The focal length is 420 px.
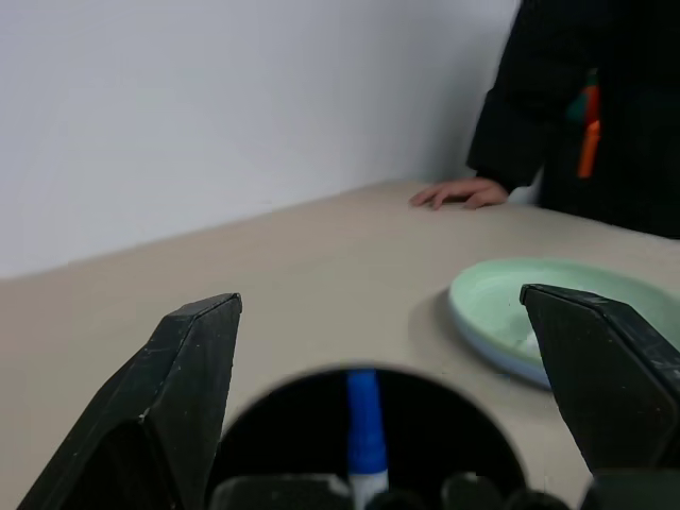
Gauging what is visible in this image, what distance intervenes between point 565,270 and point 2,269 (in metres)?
0.60

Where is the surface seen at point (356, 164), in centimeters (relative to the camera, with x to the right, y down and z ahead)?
(3.0, -18.7, 80.7)

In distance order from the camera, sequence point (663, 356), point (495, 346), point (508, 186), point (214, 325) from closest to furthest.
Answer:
point (663, 356) < point (214, 325) < point (495, 346) < point (508, 186)

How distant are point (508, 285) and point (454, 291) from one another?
7.6cm

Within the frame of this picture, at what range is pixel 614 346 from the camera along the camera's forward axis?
0.228 feet

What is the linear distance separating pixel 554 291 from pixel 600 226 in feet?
2.21

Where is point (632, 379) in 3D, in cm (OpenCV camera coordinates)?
(4.6, 1.9, 6.5)

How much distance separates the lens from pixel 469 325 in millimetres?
313

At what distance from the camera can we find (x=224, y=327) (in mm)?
91

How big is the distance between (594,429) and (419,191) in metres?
0.74

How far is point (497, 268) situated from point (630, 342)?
1.218 ft

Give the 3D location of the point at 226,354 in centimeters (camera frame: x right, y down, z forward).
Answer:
(-2.5, 2.0, 9.2)

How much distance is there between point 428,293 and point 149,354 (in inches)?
14.94

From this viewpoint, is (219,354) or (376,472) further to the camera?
(376,472)

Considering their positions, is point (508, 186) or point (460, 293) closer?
point (460, 293)

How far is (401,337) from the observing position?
35.9 cm

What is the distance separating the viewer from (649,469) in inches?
2.46

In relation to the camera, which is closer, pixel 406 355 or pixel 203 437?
pixel 203 437

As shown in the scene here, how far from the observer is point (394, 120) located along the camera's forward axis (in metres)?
0.83

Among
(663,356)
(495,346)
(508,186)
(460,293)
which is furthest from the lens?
(508,186)

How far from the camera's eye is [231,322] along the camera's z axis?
0.320 feet

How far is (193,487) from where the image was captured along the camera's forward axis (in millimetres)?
69

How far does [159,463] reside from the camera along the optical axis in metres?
0.06
